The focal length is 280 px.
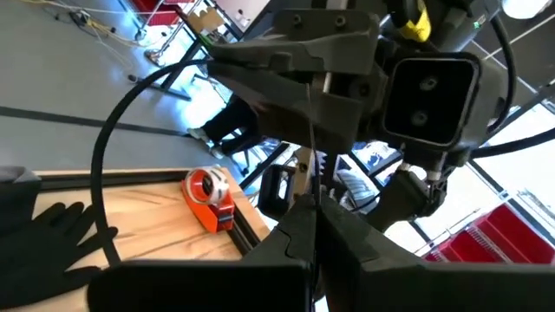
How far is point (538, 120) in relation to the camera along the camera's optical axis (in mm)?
2744

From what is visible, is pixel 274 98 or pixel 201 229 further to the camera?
pixel 201 229

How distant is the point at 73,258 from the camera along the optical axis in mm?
388

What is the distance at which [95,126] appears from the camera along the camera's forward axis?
201.5cm

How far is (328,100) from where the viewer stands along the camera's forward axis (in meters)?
0.142

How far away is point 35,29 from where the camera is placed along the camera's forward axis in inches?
89.79

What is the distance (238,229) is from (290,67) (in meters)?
0.662

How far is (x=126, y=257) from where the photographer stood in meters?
0.464

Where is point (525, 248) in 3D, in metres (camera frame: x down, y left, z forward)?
(0.771, -2.115, 2.397)

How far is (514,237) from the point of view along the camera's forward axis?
8.114 ft

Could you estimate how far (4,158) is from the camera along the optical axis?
137.5 centimetres

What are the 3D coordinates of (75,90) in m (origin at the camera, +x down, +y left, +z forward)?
(-0.525, 1.563, 2.128)

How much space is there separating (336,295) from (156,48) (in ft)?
13.962

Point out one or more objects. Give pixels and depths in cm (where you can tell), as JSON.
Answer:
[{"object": "orange tape dispenser", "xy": [211, 198], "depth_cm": 65.9}, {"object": "hair-thin dark strip", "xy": [312, 139]}]

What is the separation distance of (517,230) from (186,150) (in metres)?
3.127

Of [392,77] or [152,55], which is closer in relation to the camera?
[392,77]

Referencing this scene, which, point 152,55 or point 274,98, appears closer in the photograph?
point 274,98
